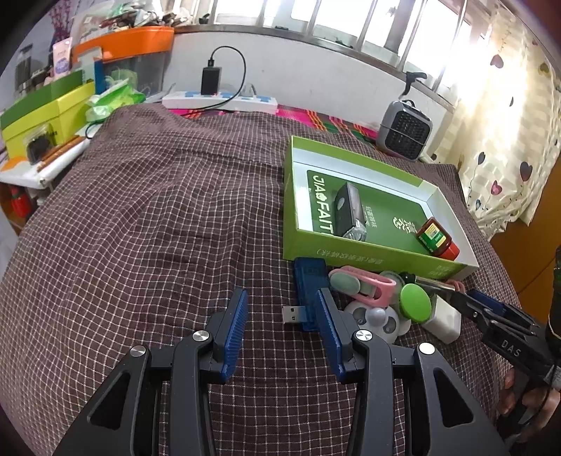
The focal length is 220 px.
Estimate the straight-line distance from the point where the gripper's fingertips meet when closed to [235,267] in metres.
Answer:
0.04

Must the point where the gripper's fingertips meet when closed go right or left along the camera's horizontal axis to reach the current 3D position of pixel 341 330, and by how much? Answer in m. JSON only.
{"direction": "right", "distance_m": 0.026}

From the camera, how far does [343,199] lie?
19.4 cm

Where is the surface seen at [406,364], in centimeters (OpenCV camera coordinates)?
(4.8, 4.7, 6.1)

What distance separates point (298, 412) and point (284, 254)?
11.1 centimetres

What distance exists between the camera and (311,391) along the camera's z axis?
10.6 cm

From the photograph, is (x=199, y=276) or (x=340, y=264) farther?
(x=340, y=264)

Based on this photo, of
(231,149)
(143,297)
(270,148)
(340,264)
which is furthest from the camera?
(270,148)

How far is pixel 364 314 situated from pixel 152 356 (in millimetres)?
126

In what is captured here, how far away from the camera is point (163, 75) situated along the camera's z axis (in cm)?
44.1

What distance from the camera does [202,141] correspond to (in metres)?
0.23

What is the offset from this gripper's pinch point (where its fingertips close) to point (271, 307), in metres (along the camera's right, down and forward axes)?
(-0.005, 0.011, 0.009)

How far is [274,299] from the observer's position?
0.14 metres

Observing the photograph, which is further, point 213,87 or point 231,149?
point 213,87

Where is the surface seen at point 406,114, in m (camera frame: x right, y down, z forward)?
(0.267, -0.260, 0.341)

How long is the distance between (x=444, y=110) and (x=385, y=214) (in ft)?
1.97

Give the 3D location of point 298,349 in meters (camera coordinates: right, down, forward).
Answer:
(0.012, 0.070, 0.123)

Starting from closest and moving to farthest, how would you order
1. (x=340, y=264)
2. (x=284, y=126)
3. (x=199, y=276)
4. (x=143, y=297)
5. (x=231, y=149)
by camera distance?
1. (x=143, y=297)
2. (x=199, y=276)
3. (x=340, y=264)
4. (x=231, y=149)
5. (x=284, y=126)

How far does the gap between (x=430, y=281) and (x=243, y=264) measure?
0.17 m

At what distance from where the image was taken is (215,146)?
0.776 feet

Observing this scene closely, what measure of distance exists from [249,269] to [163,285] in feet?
0.21

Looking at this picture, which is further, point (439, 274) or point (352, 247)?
point (439, 274)

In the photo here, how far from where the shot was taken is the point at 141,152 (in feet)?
0.67

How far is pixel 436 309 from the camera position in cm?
14.4

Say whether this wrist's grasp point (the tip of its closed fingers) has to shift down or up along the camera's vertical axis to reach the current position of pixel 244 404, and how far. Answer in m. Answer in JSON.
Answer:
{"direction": "down", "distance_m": 0.057}

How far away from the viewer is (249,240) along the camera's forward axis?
170 millimetres

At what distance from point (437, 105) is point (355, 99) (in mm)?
288
